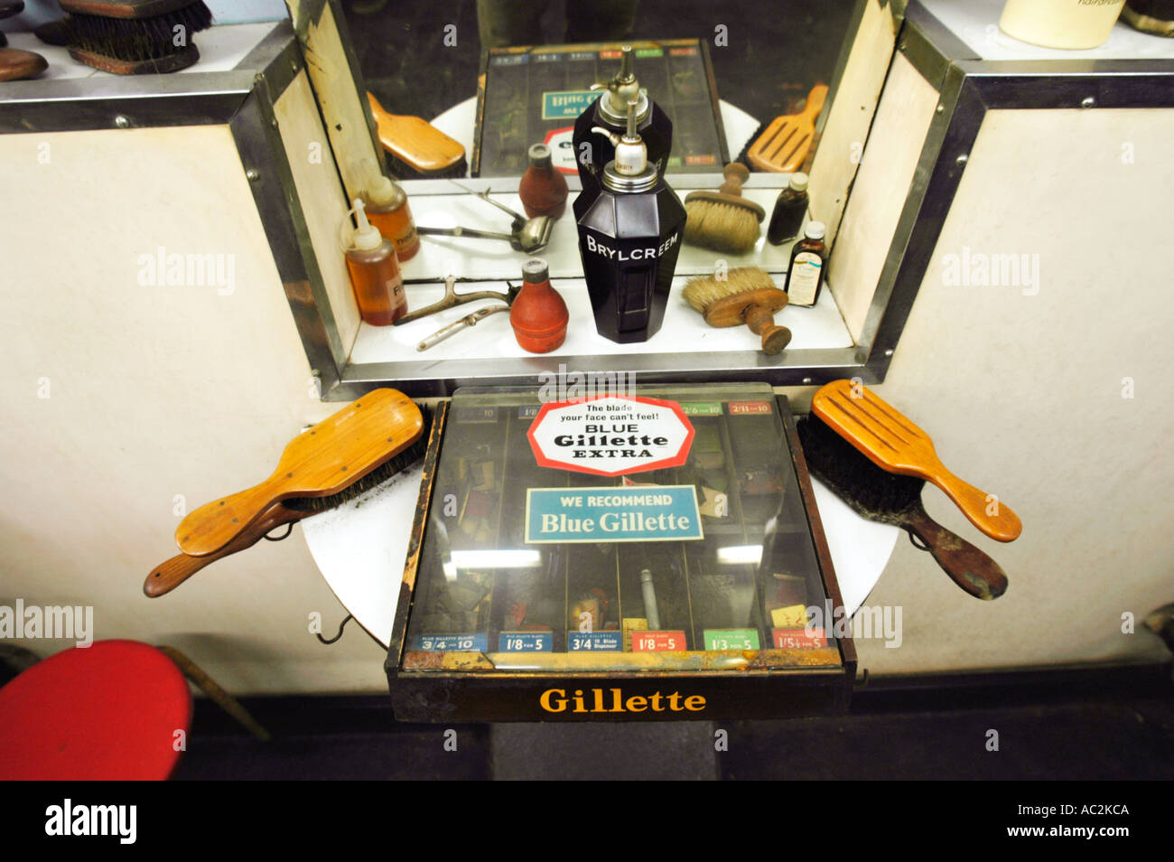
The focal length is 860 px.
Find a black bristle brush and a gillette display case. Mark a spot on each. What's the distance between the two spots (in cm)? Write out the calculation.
Black bristle brush: pixel (286, 516), depth ≈ 69.4 cm
Gillette display case: pixel (615, 560), depth ≈ 64.0 cm
Gap in the image plane ≈ 26.5 cm
Depth gap = 69.4 − 64.0 = 5.4 cm
Total distance = √(gap in the image plane² + depth gap²) = √(26.5² + 5.4²) = 27.0 cm
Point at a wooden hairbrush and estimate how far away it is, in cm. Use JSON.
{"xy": [312, 466], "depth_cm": 68.1}
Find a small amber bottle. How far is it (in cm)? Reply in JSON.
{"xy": [375, 274], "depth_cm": 74.1}
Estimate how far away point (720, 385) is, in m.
0.739
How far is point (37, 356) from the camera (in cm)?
72.4
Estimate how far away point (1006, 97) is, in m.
0.586
